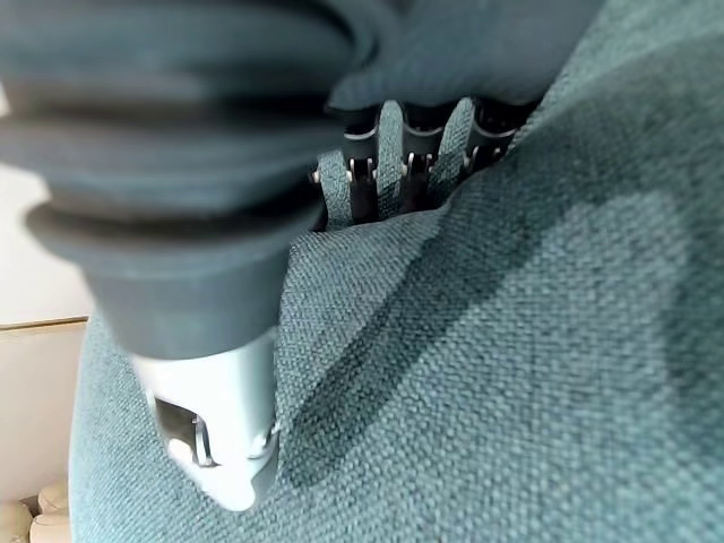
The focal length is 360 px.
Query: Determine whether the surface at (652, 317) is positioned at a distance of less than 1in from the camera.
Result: No.
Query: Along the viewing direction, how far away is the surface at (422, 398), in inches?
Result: ~3.4in.
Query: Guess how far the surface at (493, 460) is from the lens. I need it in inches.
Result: ~2.8in.
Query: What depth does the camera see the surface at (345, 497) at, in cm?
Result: ~8.7cm.
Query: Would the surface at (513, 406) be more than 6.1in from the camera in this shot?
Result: No.
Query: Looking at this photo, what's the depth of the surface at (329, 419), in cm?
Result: ~9.7cm.
